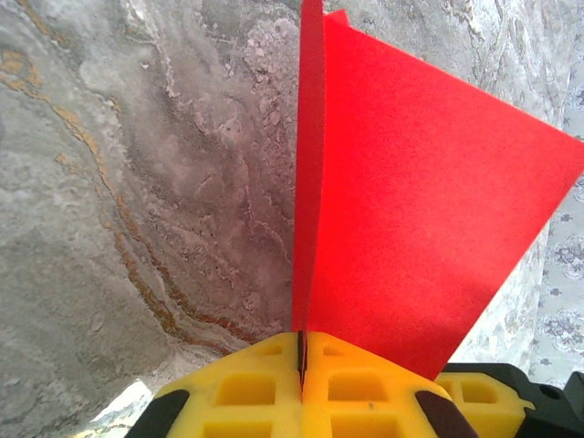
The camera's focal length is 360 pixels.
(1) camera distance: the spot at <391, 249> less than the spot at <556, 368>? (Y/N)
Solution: Y
